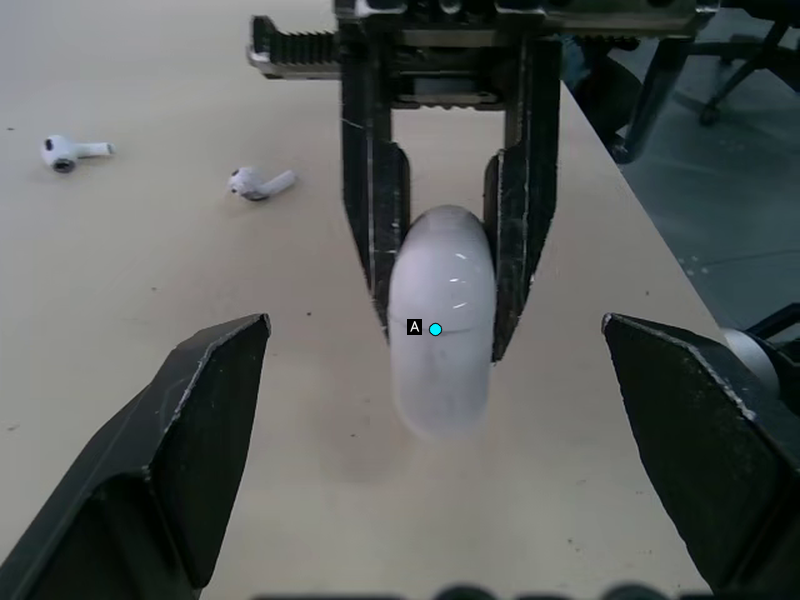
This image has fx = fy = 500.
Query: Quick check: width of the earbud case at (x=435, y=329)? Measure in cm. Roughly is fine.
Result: 2 centimeters
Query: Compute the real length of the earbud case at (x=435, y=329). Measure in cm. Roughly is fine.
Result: 5 centimeters
